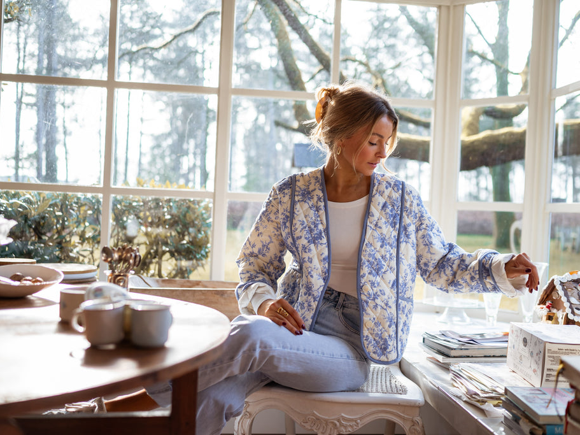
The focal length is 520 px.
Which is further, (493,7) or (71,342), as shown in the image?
(493,7)

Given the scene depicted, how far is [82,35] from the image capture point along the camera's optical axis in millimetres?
2783

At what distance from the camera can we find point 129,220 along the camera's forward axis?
9.17 ft

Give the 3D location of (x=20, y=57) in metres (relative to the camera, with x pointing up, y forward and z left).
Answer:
(0.85, 2.78, 1.42)

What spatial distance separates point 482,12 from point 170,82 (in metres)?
1.69

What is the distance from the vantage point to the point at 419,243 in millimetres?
1866

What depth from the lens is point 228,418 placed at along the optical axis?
145 centimetres

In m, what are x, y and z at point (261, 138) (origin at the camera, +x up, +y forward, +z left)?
(0.43, 2.83, 0.15)

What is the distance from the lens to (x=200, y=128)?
2814 mm

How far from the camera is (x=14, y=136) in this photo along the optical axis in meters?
2.79

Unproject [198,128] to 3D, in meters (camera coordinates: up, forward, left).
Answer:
(0.48, 2.81, 0.49)

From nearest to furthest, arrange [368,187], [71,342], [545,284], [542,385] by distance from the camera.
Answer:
[71,342]
[542,385]
[368,187]
[545,284]

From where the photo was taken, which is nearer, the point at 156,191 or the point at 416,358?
the point at 416,358

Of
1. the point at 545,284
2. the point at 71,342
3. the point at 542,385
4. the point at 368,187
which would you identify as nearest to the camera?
the point at 71,342

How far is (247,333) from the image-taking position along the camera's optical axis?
144cm

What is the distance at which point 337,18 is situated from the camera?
2791 millimetres

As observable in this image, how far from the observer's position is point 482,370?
5.70ft

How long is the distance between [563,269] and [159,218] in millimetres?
2027

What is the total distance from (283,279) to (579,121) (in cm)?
154

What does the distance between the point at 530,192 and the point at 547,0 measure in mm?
950

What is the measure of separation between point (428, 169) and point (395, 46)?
2.28 ft

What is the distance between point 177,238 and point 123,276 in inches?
62.1

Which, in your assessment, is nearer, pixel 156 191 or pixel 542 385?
pixel 542 385
